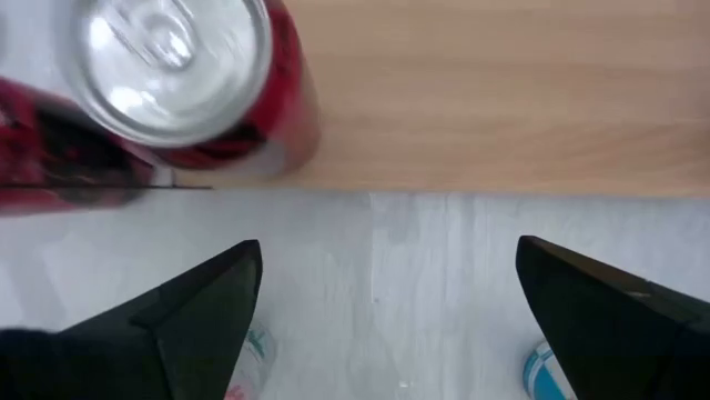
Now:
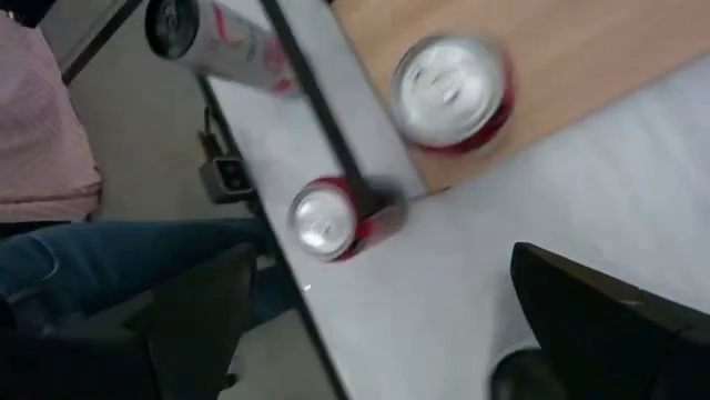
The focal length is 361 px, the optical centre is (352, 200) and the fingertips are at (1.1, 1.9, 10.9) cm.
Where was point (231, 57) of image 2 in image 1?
out of view
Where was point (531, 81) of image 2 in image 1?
[352, 126]
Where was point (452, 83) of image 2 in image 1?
[184, 40]
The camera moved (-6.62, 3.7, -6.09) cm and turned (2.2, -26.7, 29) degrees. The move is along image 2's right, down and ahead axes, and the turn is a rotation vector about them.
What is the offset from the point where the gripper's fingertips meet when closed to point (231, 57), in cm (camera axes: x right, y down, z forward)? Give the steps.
Match in image 1: out of view, so can't triangulate
Estimated depth: about 28.3 cm
Right of the camera = (x - centre x) * depth / focal length = (231 - 352) * 28.3 / 361 = -9.5 cm
Down from the camera = (y - centre y) * depth / focal length = (57 - 200) * 28.3 / 361 = -11.2 cm
Offset = (right, down, depth) - fingertips = (-9.5, -11.2, 28.3) - (1.1, 1.9, 10.9) = (-10.6, -13.1, 17.4) cm
Would the fingertips close on that exact spot? no
